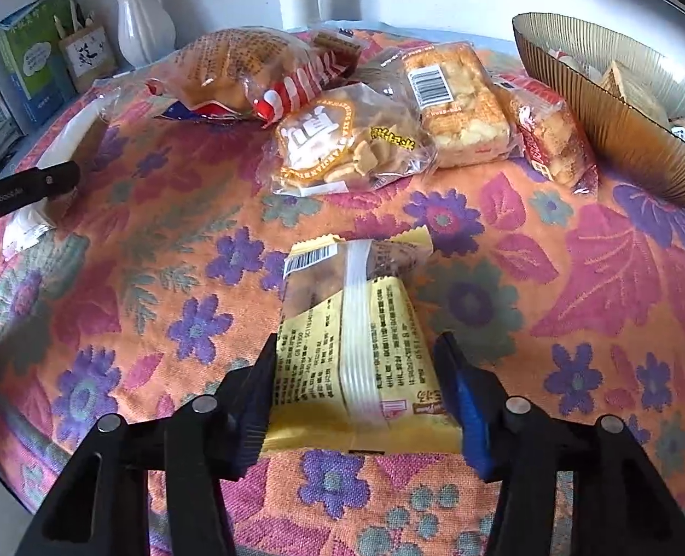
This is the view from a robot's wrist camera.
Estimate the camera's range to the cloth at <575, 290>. 13.3 cm
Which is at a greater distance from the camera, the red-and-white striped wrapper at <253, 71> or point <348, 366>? the red-and-white striped wrapper at <253, 71>
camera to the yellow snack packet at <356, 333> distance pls 9.8 cm
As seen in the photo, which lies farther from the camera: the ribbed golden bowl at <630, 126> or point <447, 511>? the ribbed golden bowl at <630, 126>
